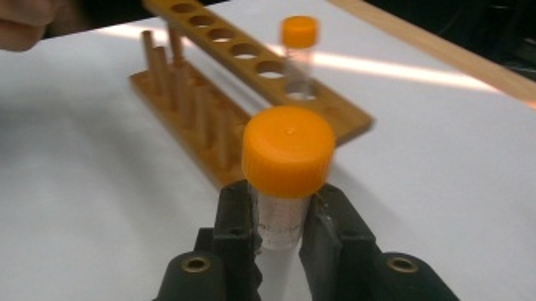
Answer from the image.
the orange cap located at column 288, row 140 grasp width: 16 mm.
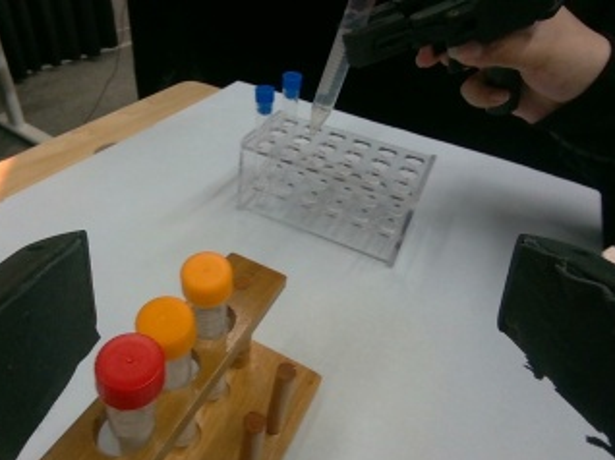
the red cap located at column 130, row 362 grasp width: 20 mm.
